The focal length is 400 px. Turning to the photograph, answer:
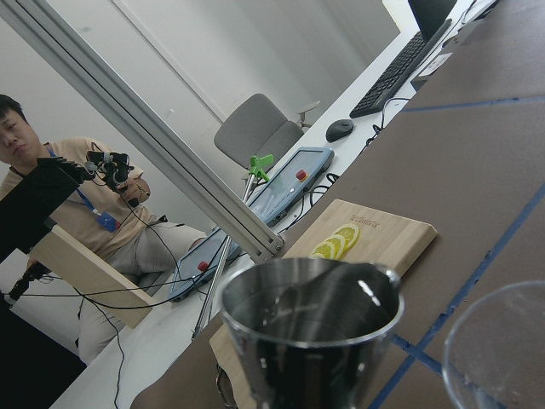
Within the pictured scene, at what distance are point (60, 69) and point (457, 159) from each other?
0.593 metres

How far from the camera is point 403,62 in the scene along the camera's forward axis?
1.278m

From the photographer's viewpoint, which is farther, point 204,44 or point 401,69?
point 204,44

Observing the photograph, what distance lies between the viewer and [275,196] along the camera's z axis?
3.859 feet

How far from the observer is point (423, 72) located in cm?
98.1

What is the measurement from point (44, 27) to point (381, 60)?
1.256 metres

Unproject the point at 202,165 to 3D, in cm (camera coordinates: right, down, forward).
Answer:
(-11.9, -6.9, 66.9)

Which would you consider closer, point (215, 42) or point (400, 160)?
point (400, 160)

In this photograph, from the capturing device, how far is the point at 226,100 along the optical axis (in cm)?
264.7

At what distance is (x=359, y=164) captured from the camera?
0.778 metres

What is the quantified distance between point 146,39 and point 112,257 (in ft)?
4.747

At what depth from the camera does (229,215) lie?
69.9cm

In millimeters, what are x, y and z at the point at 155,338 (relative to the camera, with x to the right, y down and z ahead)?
(-332, 373, 1121)

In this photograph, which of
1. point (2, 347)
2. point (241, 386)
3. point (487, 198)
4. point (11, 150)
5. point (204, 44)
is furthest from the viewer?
point (204, 44)

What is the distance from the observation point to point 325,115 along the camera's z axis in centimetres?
150.1

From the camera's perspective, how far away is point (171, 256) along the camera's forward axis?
60.60 inches

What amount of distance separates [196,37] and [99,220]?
1.465 metres

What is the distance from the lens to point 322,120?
1.490 meters

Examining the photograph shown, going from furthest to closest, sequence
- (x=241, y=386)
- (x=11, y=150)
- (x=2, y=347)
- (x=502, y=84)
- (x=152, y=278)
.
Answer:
(x=2, y=347)
(x=152, y=278)
(x=11, y=150)
(x=502, y=84)
(x=241, y=386)

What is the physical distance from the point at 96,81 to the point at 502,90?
2.050 ft

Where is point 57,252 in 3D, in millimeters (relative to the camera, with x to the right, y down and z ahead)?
(-645, 137, 1184)

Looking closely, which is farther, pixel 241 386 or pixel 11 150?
pixel 11 150

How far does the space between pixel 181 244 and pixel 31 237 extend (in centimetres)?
50.0
